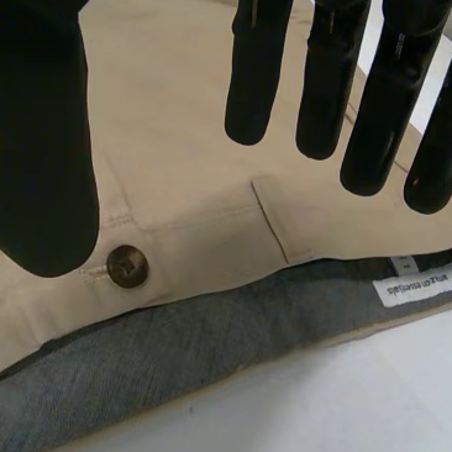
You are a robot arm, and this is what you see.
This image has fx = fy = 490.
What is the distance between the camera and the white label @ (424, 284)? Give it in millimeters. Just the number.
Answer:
281
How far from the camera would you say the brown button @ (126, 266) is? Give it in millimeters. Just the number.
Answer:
194
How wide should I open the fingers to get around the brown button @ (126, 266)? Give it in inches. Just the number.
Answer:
0.7
